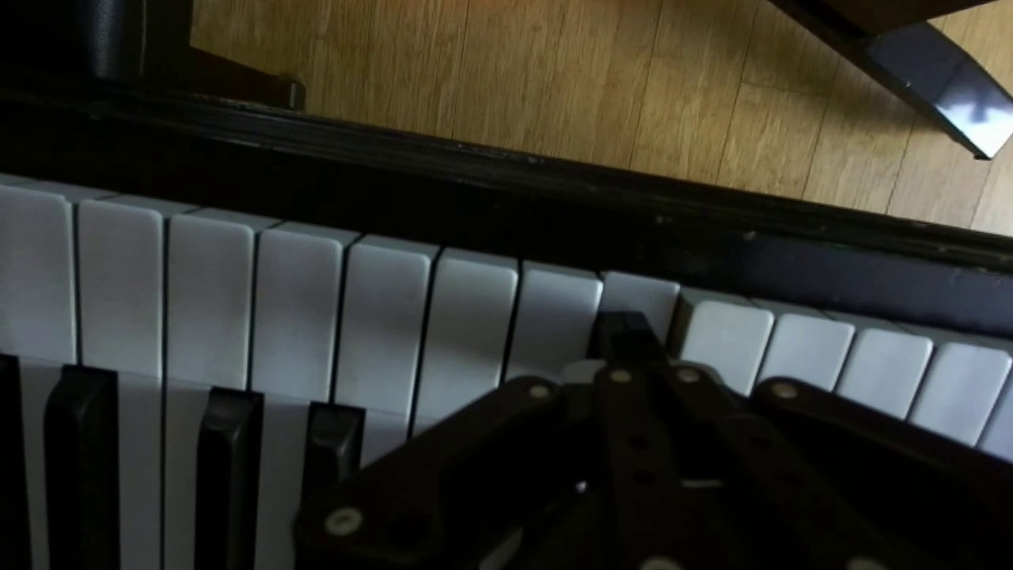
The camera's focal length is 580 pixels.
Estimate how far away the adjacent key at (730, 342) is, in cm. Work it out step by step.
Real size ≈ 2.5 cm
Edges: (677, 324), (763, 353)
Size in pixels = √((763 - 677)² + (353 - 324)²) = 91 px
Distance from the camera = focal length × real size / size in pixels = 580 × 2.5 / 91 = 15.9 cm
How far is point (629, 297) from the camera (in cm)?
15.9
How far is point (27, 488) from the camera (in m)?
0.17
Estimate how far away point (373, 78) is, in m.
0.84
